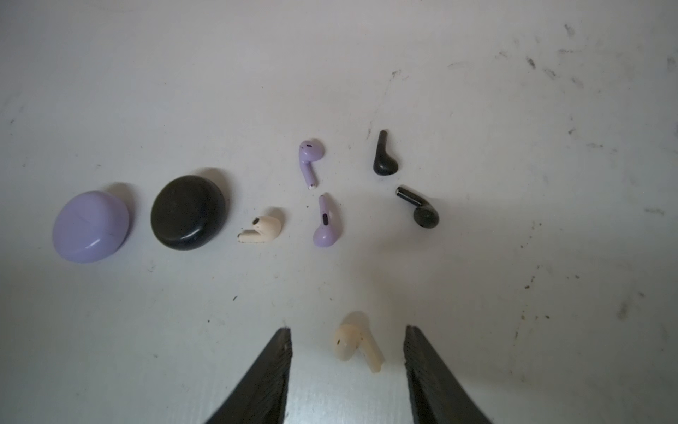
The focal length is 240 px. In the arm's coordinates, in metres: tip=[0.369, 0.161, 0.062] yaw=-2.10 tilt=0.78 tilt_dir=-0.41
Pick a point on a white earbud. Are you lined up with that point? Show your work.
White earbud: at (357, 341)
Where the gripper would land, going straight down: (356, 322)
Offset right in the image ~ 0.000 m
Offset up in the image ~ -0.010 m
Image right, in the arm's axes = (cos(yaw), sin(yaw)) = (cos(-2.10), sin(-2.10)) = (-0.505, -0.863)
Image up, in the arm's axes = (-sin(yaw), cos(yaw)) = (0.863, -0.505)
Move = offset right * image right + offset up * image up = 0.000 * (-0.505, -0.863) + (-0.010) * (0.863, -0.505) = (-0.009, 0.005) m
Goal = tip + move = (0.369, 0.161) + (-0.009, 0.005) = (0.360, 0.166) m
Distance to move = sqrt((-0.009)**2 + 0.005**2) = 0.010 m
Lined up (within 0.02 m)? 0.010 < 0.02, so yes
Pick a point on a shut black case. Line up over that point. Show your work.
Shut black case: at (188, 212)
Where the gripper would land, going straight down: (356, 322)
Offset right in the image ~ -0.110 m
Offset up in the image ~ 0.065 m
Image right, in the arm's axes = (cos(yaw), sin(yaw)) = (cos(-2.10), sin(-2.10)) = (-0.505, -0.863)
Image up, in the arm's axes = (-sin(yaw), cos(yaw)) = (0.863, -0.505)
Move = offset right * image right + offset up * image up = -0.110 * (-0.505, -0.863) + 0.065 * (0.863, -0.505) = (0.112, 0.062) m
Goal = tip + move = (0.369, 0.161) + (0.112, 0.062) = (0.481, 0.223) m
Distance to move = sqrt(0.112**2 + 0.062**2) = 0.128 m
Lined up before the move (within 0.02 m)? 0.128 >= 0.02, so no
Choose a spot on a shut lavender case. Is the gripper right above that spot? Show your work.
Shut lavender case: at (91, 226)
Where the gripper would land, going straight down: (356, 322)
Offset right in the image ~ -0.182 m
Offset up in the image ~ 0.058 m
Image right, in the arm's axes = (cos(yaw), sin(yaw)) = (cos(-2.10), sin(-2.10)) = (-0.505, -0.863)
Image up, in the arm's axes = (-sin(yaw), cos(yaw)) = (0.863, -0.505)
Move = offset right * image right + offset up * image up = -0.182 * (-0.505, -0.863) + 0.058 * (0.863, -0.505) = (0.142, 0.128) m
Goal = tip + move = (0.369, 0.161) + (0.142, 0.128) = (0.511, 0.289) m
Distance to move = sqrt(0.142**2 + 0.128**2) = 0.191 m
Lined up (within 0.02 m)? 0.191 >= 0.02, so no
